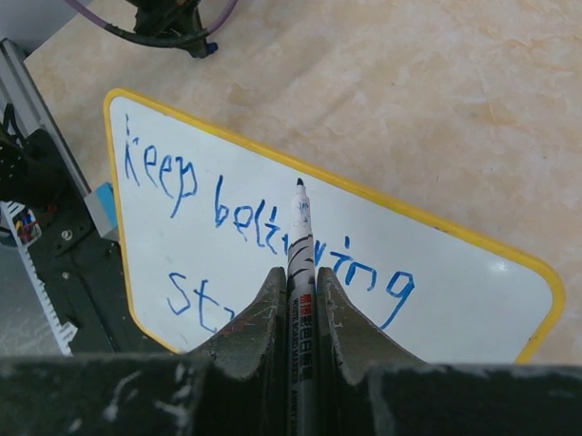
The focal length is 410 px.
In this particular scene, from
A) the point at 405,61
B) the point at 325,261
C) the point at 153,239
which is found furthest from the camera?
the point at 405,61

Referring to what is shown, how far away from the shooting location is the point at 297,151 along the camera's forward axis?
50.3cm

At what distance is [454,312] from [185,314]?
0.265 metres

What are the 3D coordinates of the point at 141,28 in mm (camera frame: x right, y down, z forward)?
(-177, -225, 498)

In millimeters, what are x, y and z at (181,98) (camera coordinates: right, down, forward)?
(-150, -165, 577)

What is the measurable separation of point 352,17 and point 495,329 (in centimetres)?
43.7

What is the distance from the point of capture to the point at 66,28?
2.240ft

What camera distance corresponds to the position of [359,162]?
0.475m

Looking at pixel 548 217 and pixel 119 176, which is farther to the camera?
pixel 548 217

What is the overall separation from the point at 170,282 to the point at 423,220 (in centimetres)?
26.4

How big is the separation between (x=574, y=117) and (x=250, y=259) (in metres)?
0.371

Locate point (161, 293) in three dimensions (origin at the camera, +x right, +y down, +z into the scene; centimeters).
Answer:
(-12.9, 7.6, 41.8)

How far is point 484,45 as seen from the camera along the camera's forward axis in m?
0.462

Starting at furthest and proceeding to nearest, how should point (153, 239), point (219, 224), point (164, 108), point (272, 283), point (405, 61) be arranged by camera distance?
1. point (405, 61)
2. point (153, 239)
3. point (219, 224)
4. point (164, 108)
5. point (272, 283)

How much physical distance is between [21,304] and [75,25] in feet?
1.444

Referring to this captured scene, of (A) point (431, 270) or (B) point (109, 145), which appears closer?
(A) point (431, 270)

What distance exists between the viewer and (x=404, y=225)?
237mm

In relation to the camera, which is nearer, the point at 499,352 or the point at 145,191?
the point at 499,352

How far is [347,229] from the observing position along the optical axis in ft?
0.853

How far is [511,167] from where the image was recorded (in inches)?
16.61

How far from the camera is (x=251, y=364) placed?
6.7cm

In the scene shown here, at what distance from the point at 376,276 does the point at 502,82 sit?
32.1 centimetres

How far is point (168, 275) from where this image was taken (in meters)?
0.397
